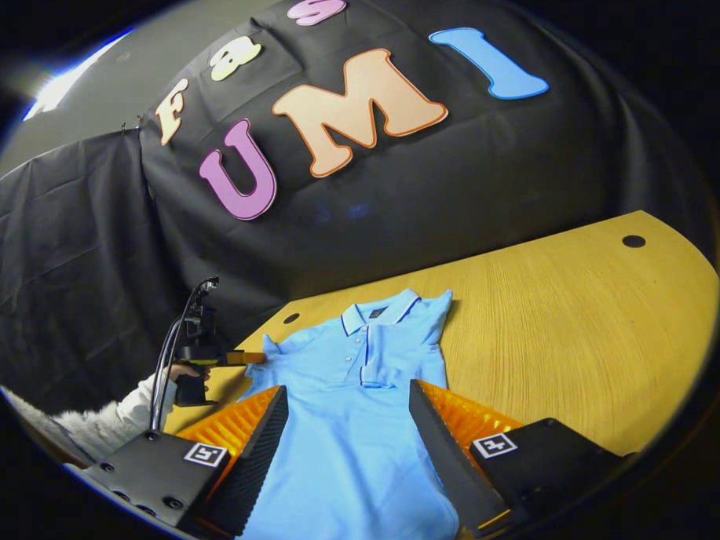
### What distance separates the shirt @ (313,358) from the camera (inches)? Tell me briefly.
The camera depth at the shirt @ (313,358) is 16.3 in.

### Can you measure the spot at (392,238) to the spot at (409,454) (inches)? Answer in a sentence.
The distance from the spot at (392,238) to the spot at (409,454) is 20.3 in.

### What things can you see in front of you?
Blue polo shirt, wooden table, black curtain, colourful letters, another gripper held by a hand

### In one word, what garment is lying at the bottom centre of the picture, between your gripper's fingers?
Shirt

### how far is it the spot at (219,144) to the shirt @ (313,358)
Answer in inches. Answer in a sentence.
The actual distance between the spot at (219,144) and the shirt @ (313,358) is close to 28.5 in.

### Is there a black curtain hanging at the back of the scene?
Yes, there is.

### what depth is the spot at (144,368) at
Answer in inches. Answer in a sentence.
The distance between the lens and the spot at (144,368) is 23.0 in.

